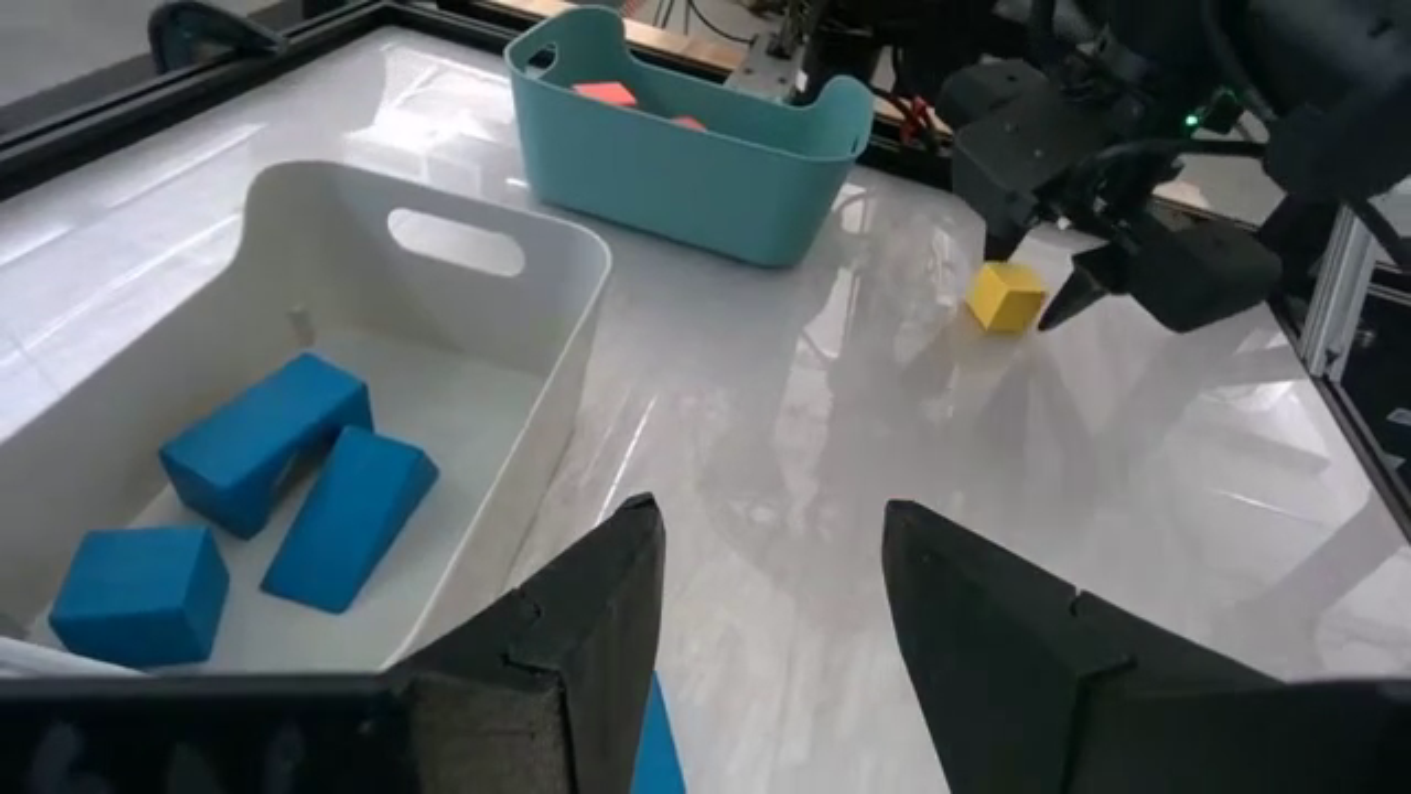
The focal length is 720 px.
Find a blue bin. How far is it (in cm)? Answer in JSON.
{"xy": [728, 188], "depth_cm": 39.7}
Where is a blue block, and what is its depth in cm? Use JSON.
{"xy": [228, 459], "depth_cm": 23.5}
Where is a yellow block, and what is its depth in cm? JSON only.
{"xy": [1006, 287], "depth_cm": 42.5}
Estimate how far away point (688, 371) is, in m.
0.368
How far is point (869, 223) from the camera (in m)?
0.519
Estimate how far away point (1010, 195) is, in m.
0.305
